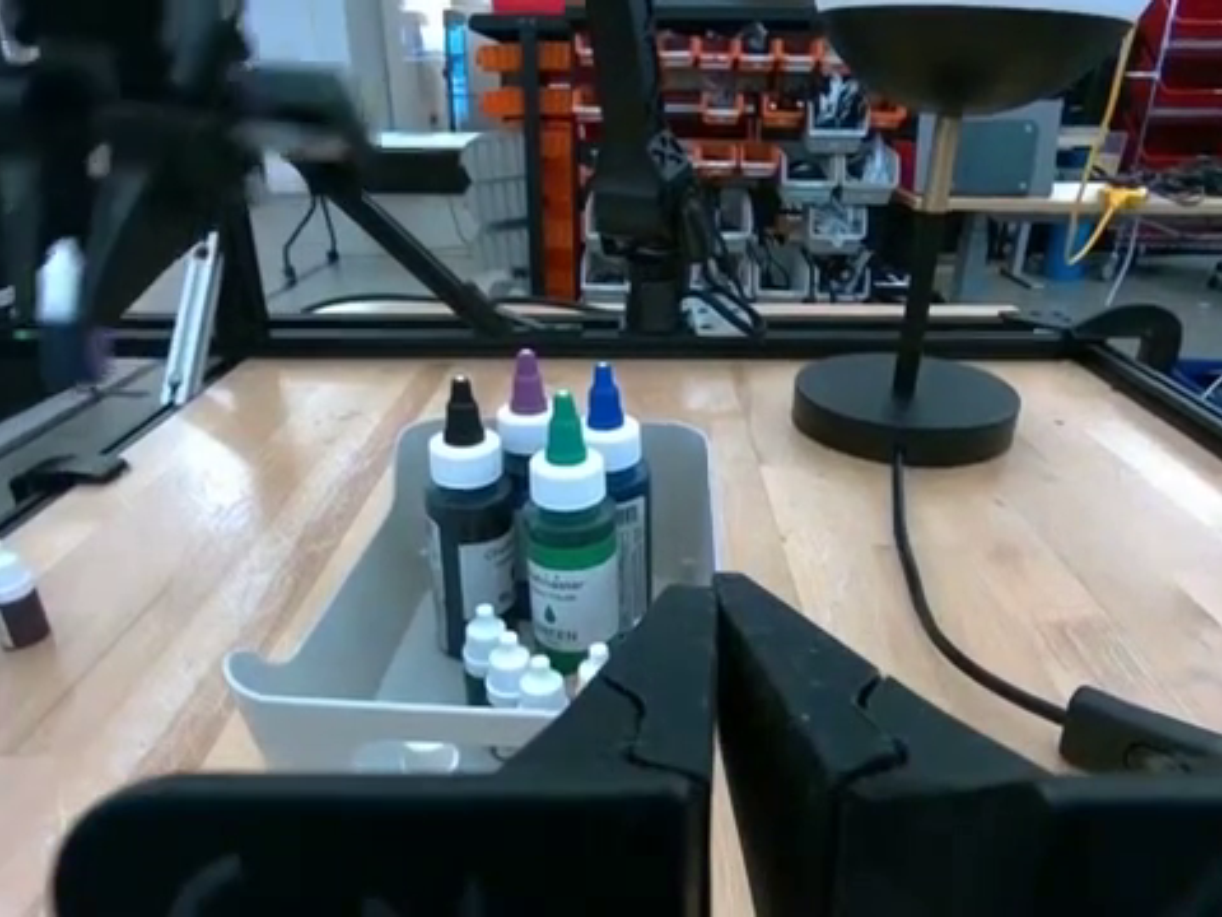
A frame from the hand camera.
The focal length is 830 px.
### I'm wondering whether the food coloring seen at 538,520 is less wide than 0.044 m.
yes

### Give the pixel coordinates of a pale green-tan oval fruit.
I can't see the pale green-tan oval fruit here.

